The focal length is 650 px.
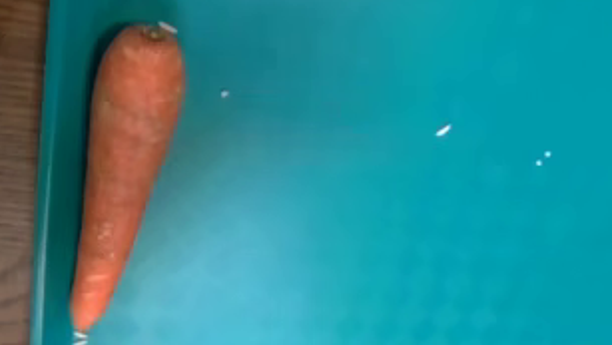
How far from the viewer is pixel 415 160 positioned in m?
0.264

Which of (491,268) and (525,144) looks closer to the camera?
(525,144)

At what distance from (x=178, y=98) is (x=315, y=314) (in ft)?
0.407

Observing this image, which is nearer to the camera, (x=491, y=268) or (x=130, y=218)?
(x=130, y=218)

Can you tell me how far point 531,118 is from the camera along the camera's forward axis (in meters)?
0.266

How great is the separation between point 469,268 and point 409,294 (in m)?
0.028

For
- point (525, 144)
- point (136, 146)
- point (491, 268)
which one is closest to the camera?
point (136, 146)

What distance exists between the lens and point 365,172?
262 mm

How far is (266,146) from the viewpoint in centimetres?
24.9

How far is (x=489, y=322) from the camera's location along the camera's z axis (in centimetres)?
30.9

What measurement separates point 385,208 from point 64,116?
0.132 m

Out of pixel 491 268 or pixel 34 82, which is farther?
pixel 491 268

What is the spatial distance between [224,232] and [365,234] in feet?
0.194

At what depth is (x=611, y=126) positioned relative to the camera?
0.900 feet

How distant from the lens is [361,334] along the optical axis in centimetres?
29.8

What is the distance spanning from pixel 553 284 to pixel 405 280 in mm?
70

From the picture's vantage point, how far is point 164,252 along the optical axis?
26.1 cm

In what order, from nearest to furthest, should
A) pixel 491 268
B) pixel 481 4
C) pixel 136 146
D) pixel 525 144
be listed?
pixel 136 146
pixel 481 4
pixel 525 144
pixel 491 268

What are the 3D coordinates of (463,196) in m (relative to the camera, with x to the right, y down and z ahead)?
(0.064, 0.010, 0.276)

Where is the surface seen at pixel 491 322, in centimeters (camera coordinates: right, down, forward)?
(8.4, 6.8, 30.9)

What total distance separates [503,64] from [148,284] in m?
0.166

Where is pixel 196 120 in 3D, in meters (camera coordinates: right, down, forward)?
(-0.041, -0.019, 0.239)

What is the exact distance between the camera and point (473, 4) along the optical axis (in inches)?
9.46
